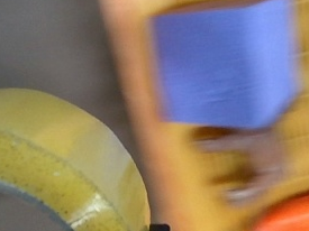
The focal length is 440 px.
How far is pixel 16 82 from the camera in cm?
29.7

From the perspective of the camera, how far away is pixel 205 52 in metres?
0.223

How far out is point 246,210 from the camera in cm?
35.2

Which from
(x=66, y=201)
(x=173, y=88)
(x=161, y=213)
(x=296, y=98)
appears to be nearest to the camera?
(x=66, y=201)

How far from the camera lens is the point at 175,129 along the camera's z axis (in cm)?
27.4

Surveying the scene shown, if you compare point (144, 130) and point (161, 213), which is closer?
point (144, 130)

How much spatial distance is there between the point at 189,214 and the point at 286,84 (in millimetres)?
108

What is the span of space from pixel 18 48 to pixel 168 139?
118mm

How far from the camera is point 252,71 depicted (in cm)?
21.6

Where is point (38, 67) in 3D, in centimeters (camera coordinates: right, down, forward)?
(-7.9, -3.3, 29.4)

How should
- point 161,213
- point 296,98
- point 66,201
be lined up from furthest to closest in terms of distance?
point 296,98 → point 161,213 → point 66,201

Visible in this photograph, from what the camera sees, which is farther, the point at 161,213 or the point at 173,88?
the point at 161,213

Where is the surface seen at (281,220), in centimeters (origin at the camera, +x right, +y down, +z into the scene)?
(9.8, 8.1, 34.3)

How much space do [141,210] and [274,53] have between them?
122 mm

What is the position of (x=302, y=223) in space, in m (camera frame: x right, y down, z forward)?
(0.114, 0.083, 0.341)

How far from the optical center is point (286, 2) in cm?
24.4

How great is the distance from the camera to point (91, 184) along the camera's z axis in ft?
0.397

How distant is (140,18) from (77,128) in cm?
10.5

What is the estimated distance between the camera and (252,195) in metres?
0.322

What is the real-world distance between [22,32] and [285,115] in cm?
19.7

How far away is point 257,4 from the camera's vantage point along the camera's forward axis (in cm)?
21.3

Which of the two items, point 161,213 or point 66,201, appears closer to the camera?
point 66,201
